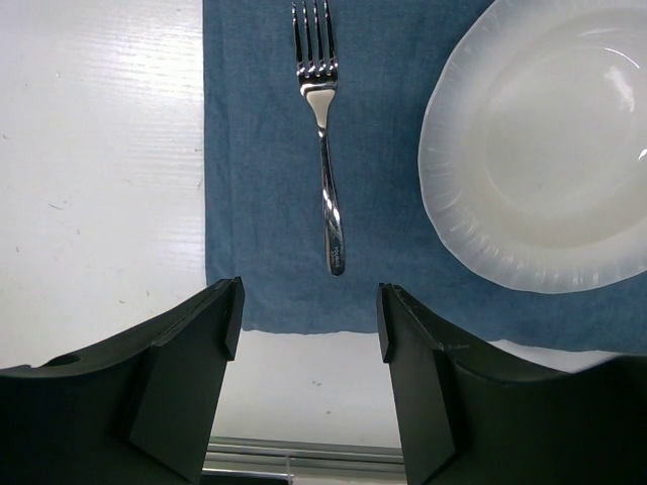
Must the end effector translate rightward to align with the white plate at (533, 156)?
Yes
Within 0.023 metres, is the end effector aimed at the blue cloth placemat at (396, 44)?
No
How much left-right adjustment before the fingers are lined up with the fork? (Unit: m)
right 0.001
Where along the depth axis is the blue cloth placemat, counting from the camera? (Unit: m) Digits only.
0.249
0.31 metres forward along the gripper axis — would that still leave it short of the white plate?
No
